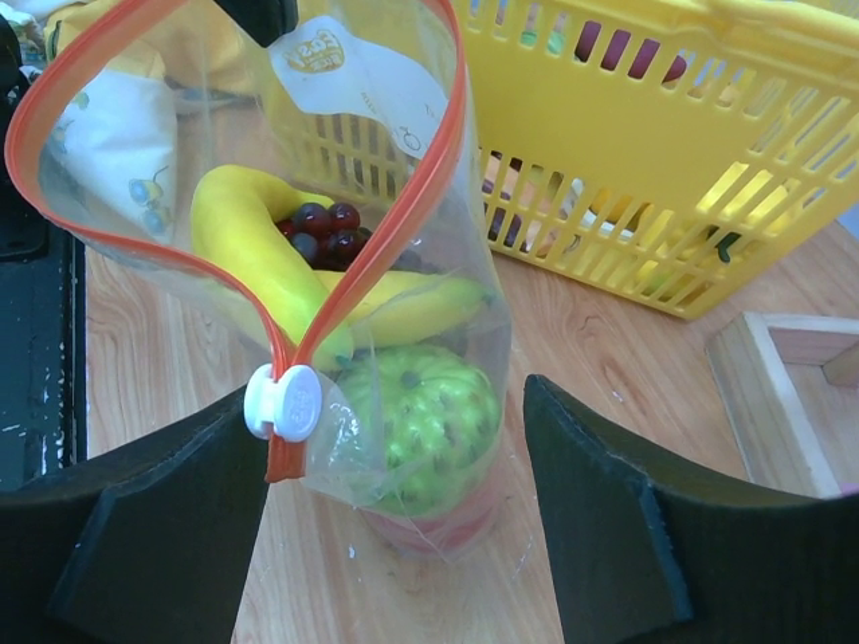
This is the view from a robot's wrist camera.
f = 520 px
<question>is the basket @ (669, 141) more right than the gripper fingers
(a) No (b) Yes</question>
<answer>b</answer>
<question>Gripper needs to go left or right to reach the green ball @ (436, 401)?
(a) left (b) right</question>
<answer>b</answer>
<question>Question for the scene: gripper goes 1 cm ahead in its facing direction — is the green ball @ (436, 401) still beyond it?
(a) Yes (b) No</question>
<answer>a</answer>
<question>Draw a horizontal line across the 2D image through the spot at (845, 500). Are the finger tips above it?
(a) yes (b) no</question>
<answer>a</answer>
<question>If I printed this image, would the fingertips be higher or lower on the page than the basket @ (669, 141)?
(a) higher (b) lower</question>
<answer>b</answer>
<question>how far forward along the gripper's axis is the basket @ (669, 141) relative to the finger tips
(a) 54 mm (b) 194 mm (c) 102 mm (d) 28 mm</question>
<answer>b</answer>
